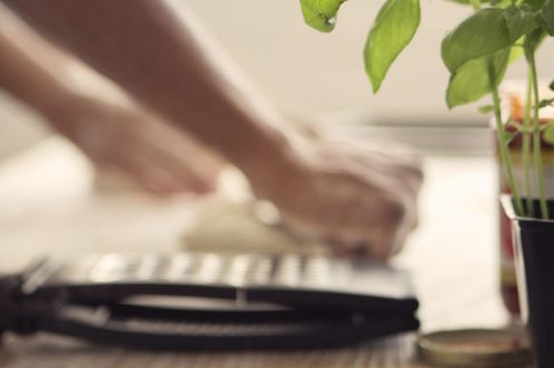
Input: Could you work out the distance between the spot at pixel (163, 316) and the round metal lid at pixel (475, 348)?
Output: It comes to 19.5 centimeters.
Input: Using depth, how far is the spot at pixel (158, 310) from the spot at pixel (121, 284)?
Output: Roughly 3.4 centimeters.
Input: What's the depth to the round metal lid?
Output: Looks like 97.9 centimeters.
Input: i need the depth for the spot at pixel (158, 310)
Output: I'd say 103.9 centimeters.
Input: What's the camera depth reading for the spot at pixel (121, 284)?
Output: Its depth is about 101.7 centimeters.
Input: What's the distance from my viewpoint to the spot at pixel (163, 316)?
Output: 103.7 centimeters, roughly.
